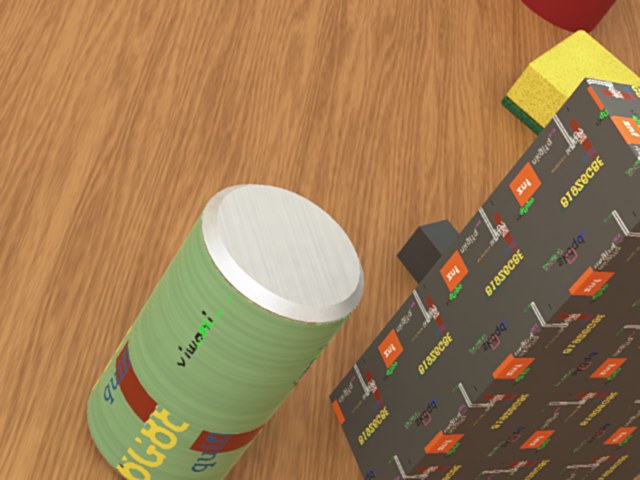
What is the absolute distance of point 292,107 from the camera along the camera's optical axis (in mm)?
776

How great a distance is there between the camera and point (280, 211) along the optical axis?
503 millimetres

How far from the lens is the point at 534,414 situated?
1.895 feet

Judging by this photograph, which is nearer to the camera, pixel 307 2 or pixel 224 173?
pixel 224 173

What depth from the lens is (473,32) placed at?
94.4 centimetres

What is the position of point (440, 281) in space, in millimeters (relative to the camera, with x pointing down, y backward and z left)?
(17, -568, -50)

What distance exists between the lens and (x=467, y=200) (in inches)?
31.40

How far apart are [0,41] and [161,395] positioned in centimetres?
26.3

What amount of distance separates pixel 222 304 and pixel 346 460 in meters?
0.16

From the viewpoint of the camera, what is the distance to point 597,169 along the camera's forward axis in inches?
19.63

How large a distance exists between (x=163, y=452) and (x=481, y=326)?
0.14 meters

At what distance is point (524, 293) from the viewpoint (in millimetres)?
527

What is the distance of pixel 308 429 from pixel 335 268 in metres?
0.14

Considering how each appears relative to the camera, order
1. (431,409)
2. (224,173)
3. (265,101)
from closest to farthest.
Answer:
(431,409) → (224,173) → (265,101)

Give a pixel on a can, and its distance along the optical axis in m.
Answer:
(224, 335), 0.481 m

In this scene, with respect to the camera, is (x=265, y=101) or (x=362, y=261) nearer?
(x=362, y=261)

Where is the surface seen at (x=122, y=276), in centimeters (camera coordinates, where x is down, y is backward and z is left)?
(1.7, -61.8, 9.0)

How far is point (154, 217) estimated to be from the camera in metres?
0.66
